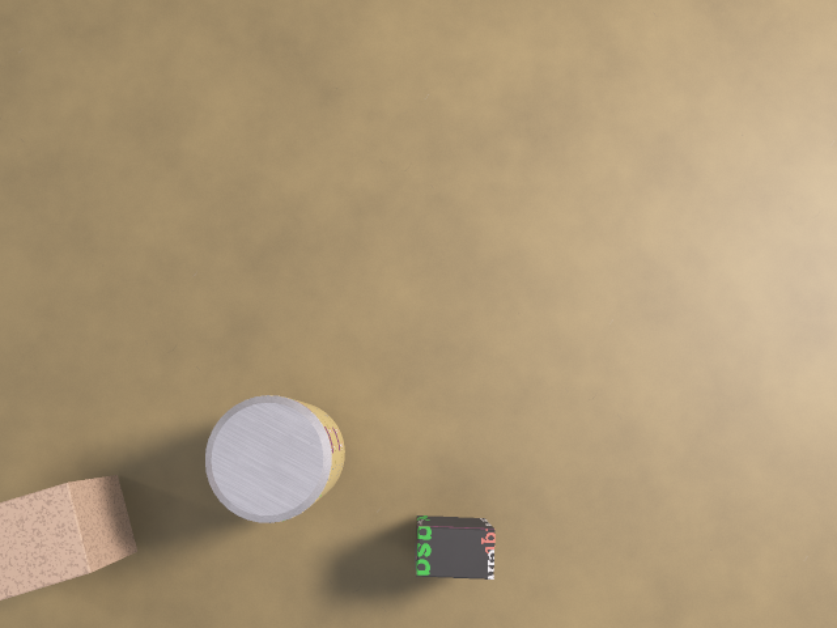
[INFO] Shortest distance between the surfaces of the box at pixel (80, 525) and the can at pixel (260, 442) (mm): 78
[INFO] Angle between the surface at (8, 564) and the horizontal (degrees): 0
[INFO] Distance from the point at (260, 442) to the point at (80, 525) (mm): 115
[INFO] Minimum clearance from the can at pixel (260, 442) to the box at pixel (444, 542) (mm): 55
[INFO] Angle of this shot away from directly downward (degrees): 7
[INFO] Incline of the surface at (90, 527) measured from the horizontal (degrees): 90
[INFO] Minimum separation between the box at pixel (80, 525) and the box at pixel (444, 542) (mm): 175
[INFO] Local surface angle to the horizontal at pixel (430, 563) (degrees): 0
